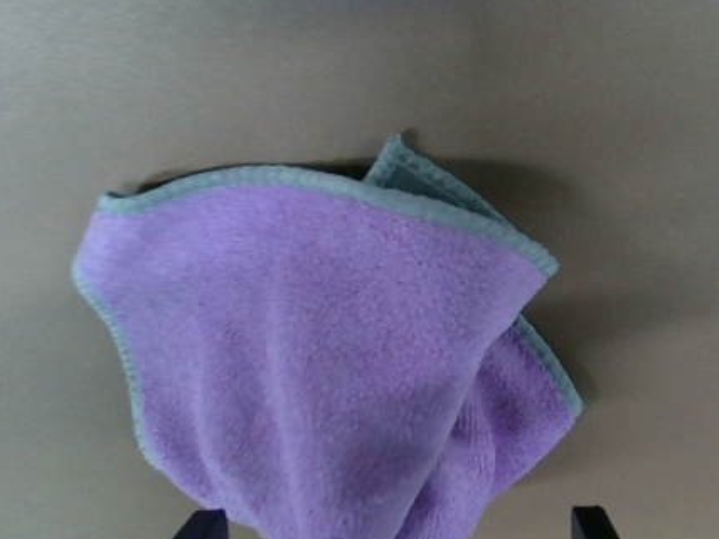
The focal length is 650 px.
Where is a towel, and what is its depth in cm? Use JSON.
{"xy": [342, 381], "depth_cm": 18.4}
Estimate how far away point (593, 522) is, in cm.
14.0
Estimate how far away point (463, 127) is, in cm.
18.0
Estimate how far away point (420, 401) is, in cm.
18.2
